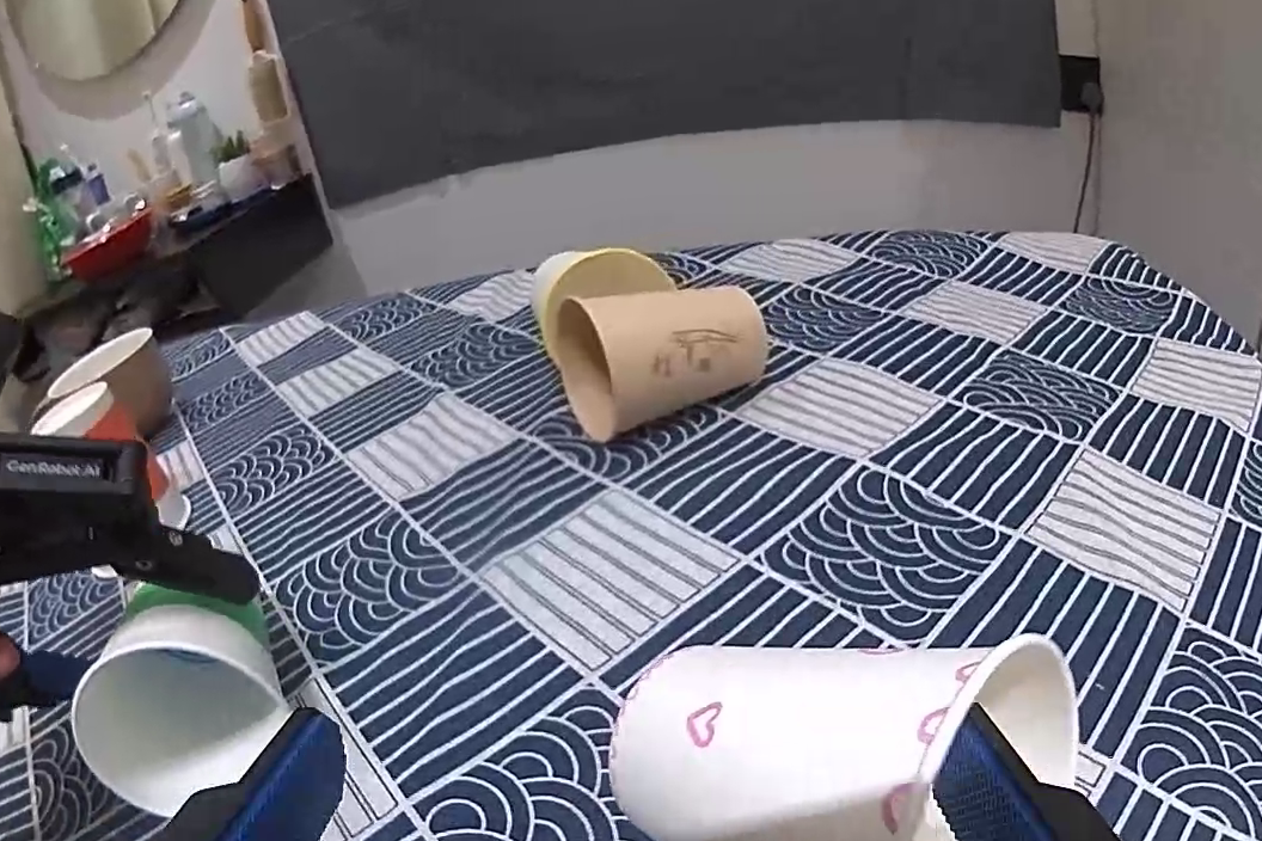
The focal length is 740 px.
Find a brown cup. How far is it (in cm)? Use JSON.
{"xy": [645, 357], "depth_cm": 31.7}
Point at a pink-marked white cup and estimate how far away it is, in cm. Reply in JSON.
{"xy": [785, 772], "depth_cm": 11.5}
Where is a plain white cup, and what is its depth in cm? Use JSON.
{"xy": [182, 697], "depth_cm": 21.3}
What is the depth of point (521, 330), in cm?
48.0
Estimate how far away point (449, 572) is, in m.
0.295
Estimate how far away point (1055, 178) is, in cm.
88.6
